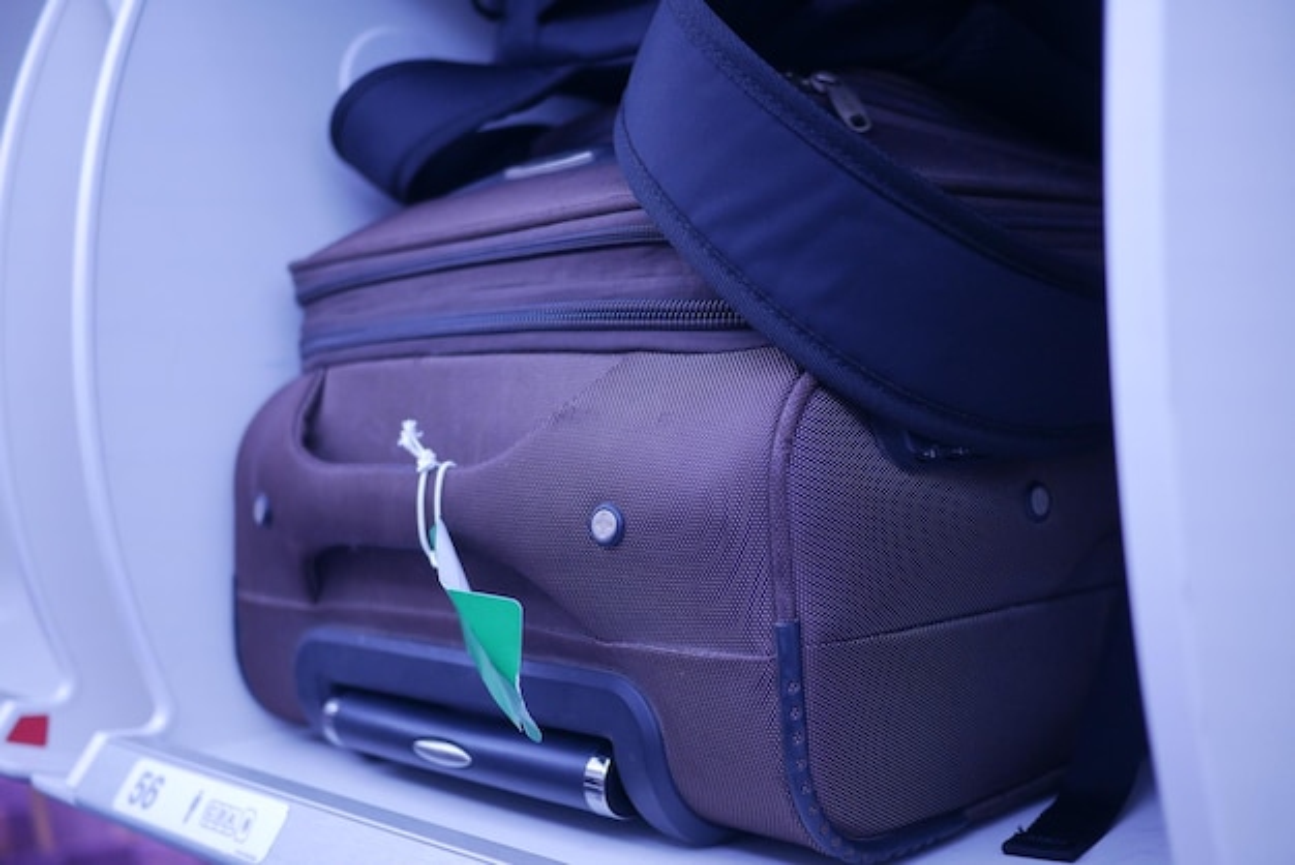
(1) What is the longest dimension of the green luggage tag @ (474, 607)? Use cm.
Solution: 17.0
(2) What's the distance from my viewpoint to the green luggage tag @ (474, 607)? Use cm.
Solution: 96.3
